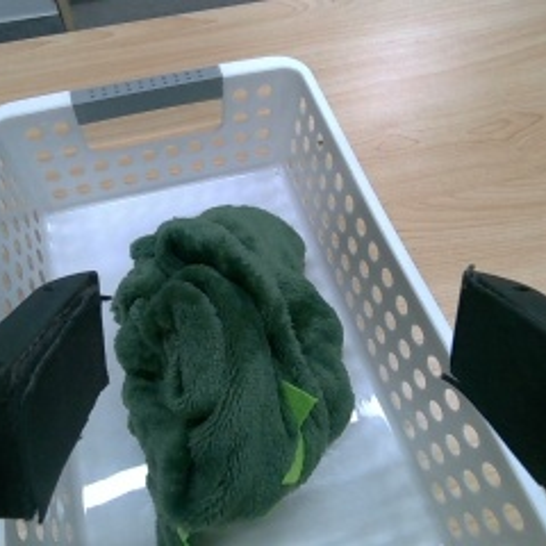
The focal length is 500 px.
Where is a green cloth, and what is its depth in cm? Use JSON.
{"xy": [240, 399], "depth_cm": 15.7}
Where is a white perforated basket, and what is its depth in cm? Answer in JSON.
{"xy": [419, 483], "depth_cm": 22.4}
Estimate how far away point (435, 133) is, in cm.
34.3
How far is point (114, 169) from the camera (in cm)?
29.0
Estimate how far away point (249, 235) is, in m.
0.24
